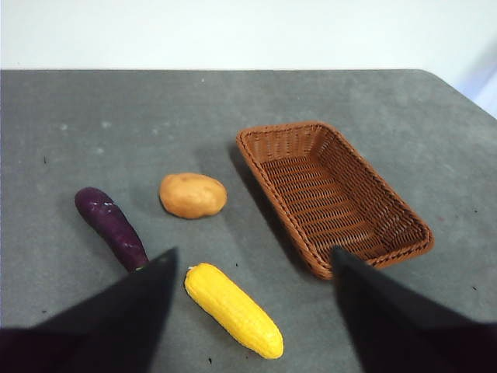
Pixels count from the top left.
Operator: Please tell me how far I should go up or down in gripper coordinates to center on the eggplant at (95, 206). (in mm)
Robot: down by 102 millimetres
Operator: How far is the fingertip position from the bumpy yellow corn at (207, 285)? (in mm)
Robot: 271 millimetres
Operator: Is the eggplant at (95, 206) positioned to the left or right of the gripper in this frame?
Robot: left
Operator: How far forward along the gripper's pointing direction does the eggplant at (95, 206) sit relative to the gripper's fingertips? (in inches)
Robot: 11.2 inches
